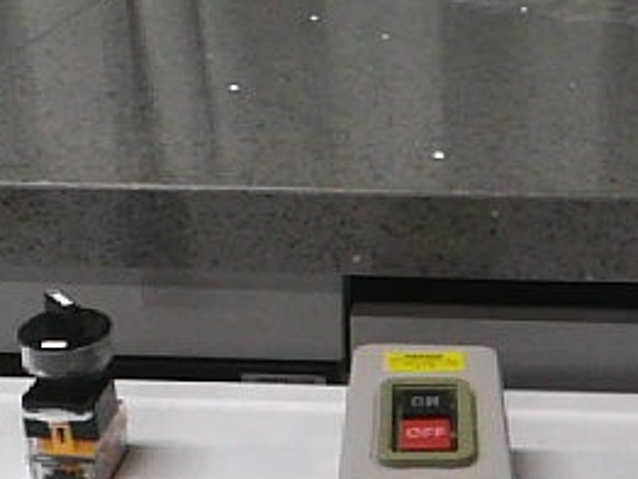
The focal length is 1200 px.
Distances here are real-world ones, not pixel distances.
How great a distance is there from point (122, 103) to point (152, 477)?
0.23m

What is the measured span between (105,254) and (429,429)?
0.18 meters

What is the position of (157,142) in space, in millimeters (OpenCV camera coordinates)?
(-76, -46, 565)

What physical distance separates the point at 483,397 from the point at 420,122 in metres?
0.20

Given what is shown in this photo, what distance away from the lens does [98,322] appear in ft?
1.49

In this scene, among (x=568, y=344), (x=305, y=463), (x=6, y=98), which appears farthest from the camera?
(x=6, y=98)

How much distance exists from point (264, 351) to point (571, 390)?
0.14 m

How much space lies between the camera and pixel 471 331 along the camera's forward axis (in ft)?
1.73

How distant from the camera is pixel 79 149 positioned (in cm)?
55.4

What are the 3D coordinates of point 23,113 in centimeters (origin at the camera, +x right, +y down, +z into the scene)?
(-14.9, -6.4, 61.3)

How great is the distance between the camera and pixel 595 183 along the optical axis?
0.50 metres

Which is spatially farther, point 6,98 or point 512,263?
point 6,98

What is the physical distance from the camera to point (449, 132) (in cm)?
57.4

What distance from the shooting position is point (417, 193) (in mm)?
496

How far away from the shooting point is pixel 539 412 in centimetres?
51.3

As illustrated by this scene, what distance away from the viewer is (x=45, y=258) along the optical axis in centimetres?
51.9

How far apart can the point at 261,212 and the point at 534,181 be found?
0.12m

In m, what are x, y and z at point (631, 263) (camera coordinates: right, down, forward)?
(0.129, 0.010, 0.493)

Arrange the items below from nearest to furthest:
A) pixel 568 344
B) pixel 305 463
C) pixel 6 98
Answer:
1. pixel 305 463
2. pixel 568 344
3. pixel 6 98

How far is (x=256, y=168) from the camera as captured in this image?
525 mm

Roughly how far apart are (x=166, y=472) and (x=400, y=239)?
135mm

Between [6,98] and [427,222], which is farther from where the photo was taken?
[6,98]
